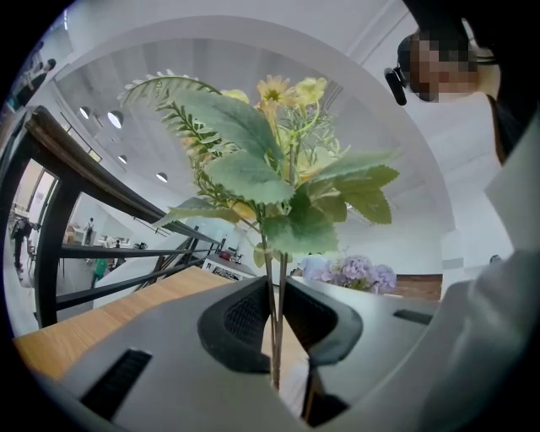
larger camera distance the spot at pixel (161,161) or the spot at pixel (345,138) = the spot at pixel (161,161)
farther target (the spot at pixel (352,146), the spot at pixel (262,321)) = the spot at pixel (352,146)
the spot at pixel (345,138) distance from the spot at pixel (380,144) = 0.66 m
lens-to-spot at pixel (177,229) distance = 0.76 m
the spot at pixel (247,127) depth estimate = 0.08 m
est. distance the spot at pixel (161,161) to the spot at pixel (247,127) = 5.45 m
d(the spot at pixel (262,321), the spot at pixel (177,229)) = 0.92 m
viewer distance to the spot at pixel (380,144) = 1.68 m
